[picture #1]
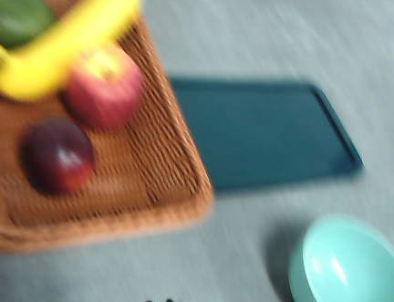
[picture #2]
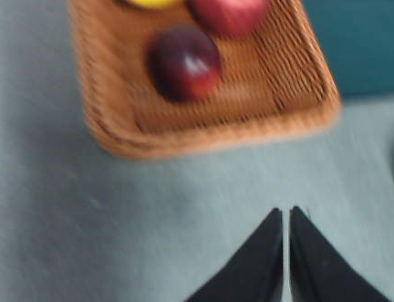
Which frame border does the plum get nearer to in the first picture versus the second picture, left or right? Left.
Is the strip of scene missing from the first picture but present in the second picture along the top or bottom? Bottom.
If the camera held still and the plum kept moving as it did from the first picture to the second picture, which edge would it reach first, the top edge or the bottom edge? The top edge.
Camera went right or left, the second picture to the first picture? Right.
